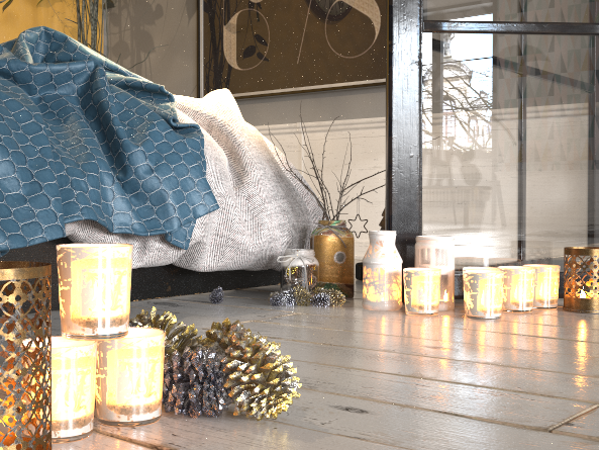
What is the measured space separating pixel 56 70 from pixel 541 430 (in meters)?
1.48

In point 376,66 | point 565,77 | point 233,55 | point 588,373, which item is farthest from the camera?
point 233,55

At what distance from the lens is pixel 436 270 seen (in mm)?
1913

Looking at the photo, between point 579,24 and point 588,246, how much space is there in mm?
533

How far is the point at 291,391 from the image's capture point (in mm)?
966

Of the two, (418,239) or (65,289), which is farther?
(418,239)

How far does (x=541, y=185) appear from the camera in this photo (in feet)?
7.14

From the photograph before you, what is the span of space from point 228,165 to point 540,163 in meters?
0.79

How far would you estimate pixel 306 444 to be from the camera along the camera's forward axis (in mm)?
897

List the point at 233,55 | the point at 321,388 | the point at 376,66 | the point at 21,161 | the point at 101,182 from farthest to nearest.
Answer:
the point at 233,55
the point at 376,66
the point at 101,182
the point at 21,161
the point at 321,388

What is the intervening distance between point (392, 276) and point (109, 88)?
0.78 metres

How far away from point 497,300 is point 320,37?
2.31 meters

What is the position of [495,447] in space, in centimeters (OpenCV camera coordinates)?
(20, 22, 90)

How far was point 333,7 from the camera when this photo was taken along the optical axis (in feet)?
12.7

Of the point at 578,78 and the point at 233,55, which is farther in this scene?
the point at 233,55

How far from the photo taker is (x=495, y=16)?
2152 mm

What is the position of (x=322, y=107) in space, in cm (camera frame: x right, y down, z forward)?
(10, -52, 395)

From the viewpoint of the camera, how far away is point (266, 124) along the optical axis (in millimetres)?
4147

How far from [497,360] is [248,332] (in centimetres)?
53

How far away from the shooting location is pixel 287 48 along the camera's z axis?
13.2ft

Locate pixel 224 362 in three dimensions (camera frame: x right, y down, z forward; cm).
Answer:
(-8, 15, 99)

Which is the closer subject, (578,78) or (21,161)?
(21,161)

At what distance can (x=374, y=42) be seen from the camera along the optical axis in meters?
3.76
